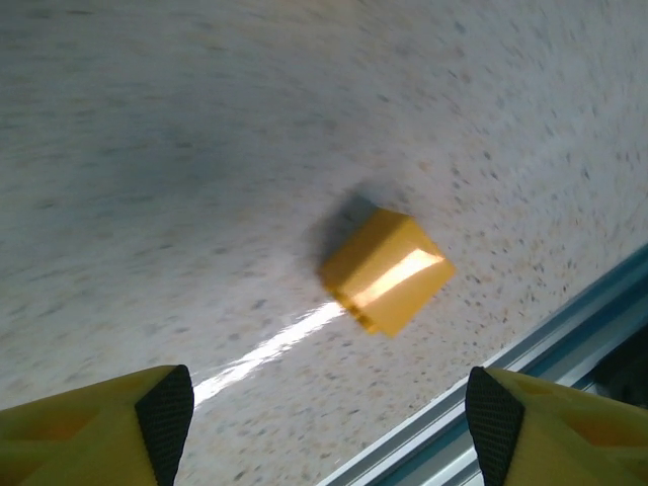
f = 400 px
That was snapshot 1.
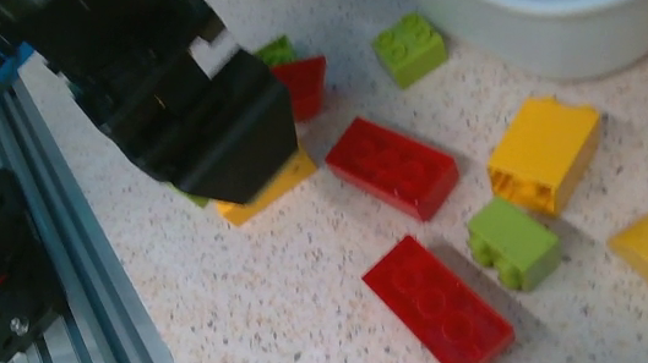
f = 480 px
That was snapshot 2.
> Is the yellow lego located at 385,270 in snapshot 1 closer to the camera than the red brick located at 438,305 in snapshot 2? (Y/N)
Y
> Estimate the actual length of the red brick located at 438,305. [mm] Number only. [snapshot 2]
64
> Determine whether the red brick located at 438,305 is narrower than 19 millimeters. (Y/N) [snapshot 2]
N
